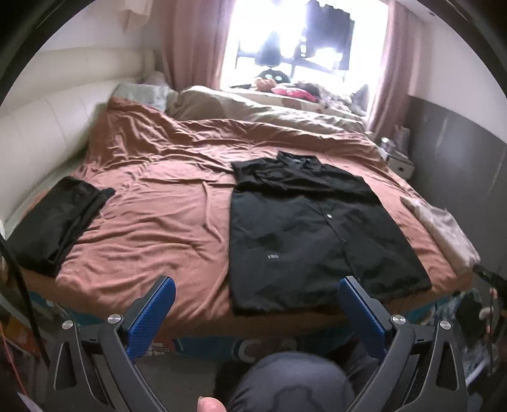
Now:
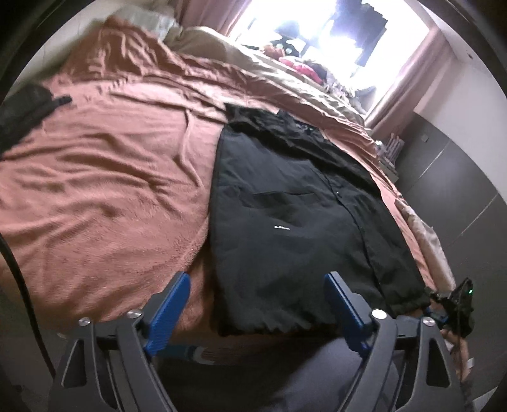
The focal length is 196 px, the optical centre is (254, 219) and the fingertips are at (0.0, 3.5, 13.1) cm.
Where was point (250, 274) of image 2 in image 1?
[249, 285]
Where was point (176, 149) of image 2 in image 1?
[203, 219]
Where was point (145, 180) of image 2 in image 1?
[189, 245]
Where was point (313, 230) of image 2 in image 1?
[297, 253]
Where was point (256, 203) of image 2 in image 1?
[256, 244]
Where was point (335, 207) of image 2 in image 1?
[322, 230]
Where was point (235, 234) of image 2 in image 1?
[242, 266]
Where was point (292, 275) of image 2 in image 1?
[275, 283]
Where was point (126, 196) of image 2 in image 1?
[181, 256]
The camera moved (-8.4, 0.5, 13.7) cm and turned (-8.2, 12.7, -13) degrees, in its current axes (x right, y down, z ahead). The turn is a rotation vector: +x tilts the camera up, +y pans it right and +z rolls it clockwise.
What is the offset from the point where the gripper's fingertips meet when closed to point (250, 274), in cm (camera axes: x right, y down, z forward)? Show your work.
Match in image 1: (249, 285)
Lens distortion: small
Corrected for the turn = (249, 285) rotated by (8.2, -12.7, 13) degrees = (194, 249)
Parallax in x = 194 - 250 = -56 px
Pixels from centre = 194 - 254 = -60 px
Depth = (focal length * move right - pixels from centre * move ahead) / parallax = (196 * (-8.4) - (-60) * 13.7) / (-56) = (-1646.4 - (-822)) / (-56) = -824.4 / (-56) = 14.7 cm
Right of the camera = (x - centre x) * depth / focal length = (250 - 254) * 14.7 / 196 = -0.3 cm
Down from the camera = (y - centre y) * depth / focal length = (274 - 219) * 14.7 / 196 = 4.1 cm
Offset = (right, down, depth) - fingertips = (-0.3, 4.1, 14.7) - (0.0, 3.5, 13.1) = (-0.3, 0.6, 1.6) cm
Would closing now pinch that exact spot? maybe
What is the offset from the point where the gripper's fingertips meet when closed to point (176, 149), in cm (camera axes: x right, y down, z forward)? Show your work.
Match in image 1: (203, 219)
Lens distortion: too large to triangulate
Depth ~ 25.3 cm
Right of the camera ~ -11.2 cm
Down from the camera ~ -10.1 cm
Offset = (right, down, depth) - fingertips = (-11.2, -10.1, 25.3) - (0.0, 3.5, 13.1) = (-11.2, -13.6, 12.2) cm
Would closing now pinch that exact spot? no
